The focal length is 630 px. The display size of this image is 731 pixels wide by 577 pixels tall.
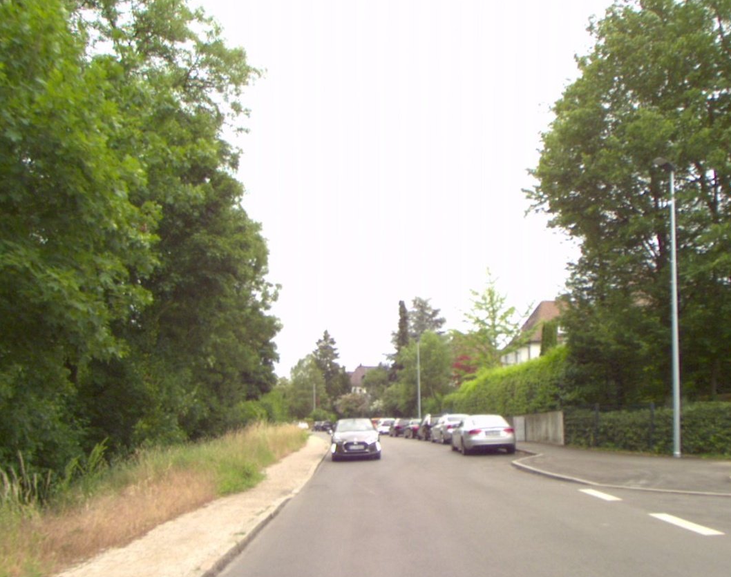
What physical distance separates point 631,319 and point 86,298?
53.4 ft

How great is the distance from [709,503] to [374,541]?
5885mm

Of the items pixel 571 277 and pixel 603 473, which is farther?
pixel 571 277

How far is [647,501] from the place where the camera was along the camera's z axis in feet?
34.4

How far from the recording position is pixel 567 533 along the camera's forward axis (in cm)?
796

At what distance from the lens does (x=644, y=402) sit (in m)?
22.0

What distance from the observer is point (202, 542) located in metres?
7.57

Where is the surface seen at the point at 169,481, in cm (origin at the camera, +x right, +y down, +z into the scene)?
(-394, 384, 1213)

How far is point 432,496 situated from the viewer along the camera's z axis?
39.5ft

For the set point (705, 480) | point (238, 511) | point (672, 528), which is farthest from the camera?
point (705, 480)

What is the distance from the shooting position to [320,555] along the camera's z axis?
23.3 ft

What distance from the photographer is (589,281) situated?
23.1 meters

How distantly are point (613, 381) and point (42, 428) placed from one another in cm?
1903

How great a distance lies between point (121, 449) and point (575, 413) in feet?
52.5

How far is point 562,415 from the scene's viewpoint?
2272 centimetres

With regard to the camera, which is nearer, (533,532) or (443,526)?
(533,532)

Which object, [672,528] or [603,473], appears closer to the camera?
[672,528]

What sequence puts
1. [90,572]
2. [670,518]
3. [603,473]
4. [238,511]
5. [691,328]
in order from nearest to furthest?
[90,572], [670,518], [238,511], [603,473], [691,328]

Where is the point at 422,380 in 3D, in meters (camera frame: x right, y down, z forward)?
(5.38, 8.73, 58.86)

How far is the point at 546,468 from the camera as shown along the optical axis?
1577 cm

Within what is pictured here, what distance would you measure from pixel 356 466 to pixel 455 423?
10766mm

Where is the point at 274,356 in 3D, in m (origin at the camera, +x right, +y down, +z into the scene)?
(-7.33, 5.56, 50.74)

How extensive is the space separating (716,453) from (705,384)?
819cm
